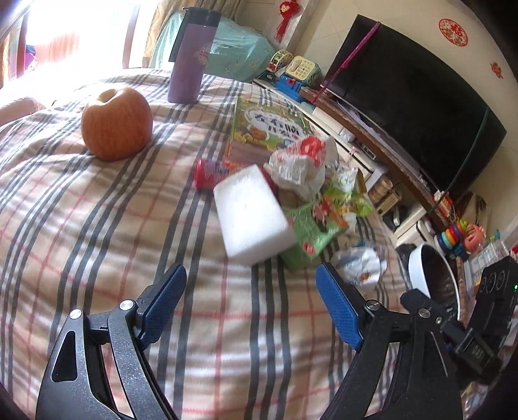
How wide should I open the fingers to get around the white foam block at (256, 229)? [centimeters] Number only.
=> 5
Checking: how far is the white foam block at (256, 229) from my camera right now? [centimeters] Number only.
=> 14
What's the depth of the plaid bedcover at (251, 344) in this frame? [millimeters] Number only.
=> 126
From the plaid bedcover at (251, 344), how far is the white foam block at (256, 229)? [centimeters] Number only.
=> 9
